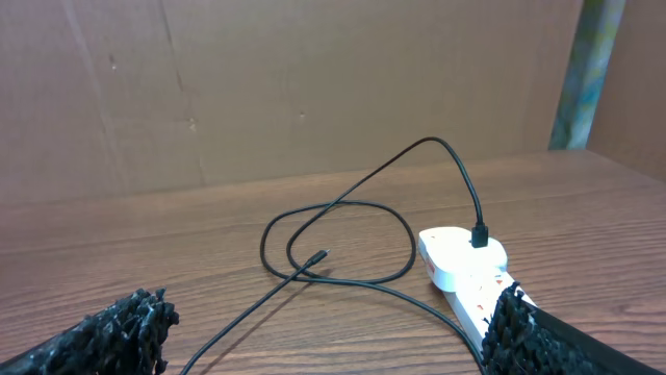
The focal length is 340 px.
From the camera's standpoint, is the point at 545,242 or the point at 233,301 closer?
the point at 233,301

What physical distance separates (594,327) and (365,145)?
0.417 m

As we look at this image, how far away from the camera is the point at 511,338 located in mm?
85

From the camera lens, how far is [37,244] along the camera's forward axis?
48.9cm

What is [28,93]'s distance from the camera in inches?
21.44

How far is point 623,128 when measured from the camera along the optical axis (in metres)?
0.565

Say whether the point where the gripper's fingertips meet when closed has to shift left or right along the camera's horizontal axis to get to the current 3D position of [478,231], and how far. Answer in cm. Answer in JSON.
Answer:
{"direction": "right", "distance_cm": 13.3}

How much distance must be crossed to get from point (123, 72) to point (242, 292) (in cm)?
42.3

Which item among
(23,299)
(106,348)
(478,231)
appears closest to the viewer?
(106,348)

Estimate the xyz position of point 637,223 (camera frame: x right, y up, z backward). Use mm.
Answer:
(382, -46, -417)

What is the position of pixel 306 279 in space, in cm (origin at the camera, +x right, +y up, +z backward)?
(-2.6, -10.1, -36.6)

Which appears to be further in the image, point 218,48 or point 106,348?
point 218,48

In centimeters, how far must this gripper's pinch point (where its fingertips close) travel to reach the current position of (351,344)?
22.5

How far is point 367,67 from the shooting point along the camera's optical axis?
563mm

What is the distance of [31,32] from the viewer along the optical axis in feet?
1.677

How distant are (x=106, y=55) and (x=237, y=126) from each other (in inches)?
8.93

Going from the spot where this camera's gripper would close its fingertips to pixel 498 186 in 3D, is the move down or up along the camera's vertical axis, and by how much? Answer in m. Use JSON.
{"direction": "up", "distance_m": 0.033}

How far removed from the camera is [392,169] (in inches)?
24.56

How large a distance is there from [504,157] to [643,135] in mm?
200

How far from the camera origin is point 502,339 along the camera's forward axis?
0.090 metres

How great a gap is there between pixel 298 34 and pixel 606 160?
575mm

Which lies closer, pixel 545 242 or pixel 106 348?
pixel 106 348

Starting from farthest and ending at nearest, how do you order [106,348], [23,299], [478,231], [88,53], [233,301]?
[88,53] > [23,299] > [233,301] > [478,231] > [106,348]

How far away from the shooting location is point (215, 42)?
1.749 ft

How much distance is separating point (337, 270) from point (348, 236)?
6.7 cm

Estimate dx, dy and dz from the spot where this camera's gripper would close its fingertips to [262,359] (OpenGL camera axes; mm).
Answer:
(-58, -114, -193)

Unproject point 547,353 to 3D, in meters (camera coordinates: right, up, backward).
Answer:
(0.047, -0.036, -0.072)
